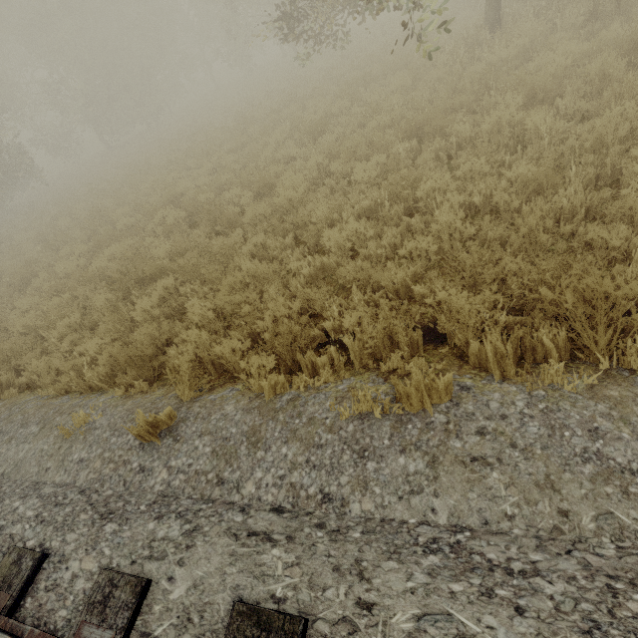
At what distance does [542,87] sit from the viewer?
5879 millimetres

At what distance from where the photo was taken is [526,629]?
1.50 m

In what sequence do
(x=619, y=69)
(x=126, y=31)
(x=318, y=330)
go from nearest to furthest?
(x=318, y=330)
(x=619, y=69)
(x=126, y=31)

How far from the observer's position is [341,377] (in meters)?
3.38

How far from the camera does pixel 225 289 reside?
16.2 feet

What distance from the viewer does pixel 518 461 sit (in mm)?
2084

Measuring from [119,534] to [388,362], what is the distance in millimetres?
2814

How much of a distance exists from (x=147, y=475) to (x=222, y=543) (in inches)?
50.6

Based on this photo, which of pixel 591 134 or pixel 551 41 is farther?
pixel 551 41

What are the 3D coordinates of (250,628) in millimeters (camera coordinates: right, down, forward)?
(-393, 1781, 1836)

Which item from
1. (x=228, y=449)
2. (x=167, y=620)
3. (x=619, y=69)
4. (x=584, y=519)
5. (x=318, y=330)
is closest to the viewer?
(x=584, y=519)

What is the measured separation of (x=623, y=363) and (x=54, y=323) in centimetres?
879

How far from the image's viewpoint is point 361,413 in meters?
2.65

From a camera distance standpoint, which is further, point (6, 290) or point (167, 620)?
point (6, 290)

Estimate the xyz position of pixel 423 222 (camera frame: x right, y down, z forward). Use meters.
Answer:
(1.58, -1.46, 4.85)

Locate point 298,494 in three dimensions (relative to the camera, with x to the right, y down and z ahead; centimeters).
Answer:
(-16, 135, 245)

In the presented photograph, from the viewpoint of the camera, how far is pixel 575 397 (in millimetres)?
2270

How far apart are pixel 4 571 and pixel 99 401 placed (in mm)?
2030

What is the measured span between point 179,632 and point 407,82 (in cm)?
1186

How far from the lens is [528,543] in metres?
1.78

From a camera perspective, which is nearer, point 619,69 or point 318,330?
point 318,330

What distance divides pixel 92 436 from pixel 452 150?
23.8 feet
